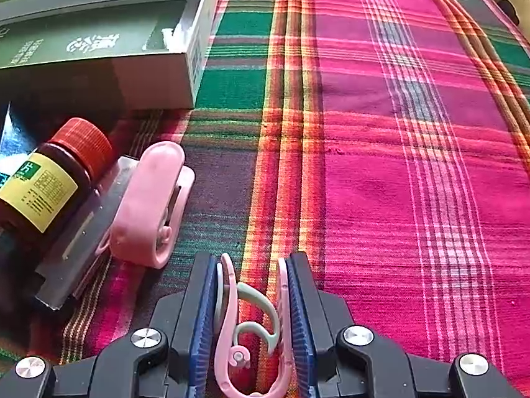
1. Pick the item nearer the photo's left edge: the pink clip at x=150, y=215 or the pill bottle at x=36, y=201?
the pill bottle
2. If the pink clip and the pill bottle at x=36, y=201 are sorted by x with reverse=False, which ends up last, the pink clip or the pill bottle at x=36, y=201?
the pink clip
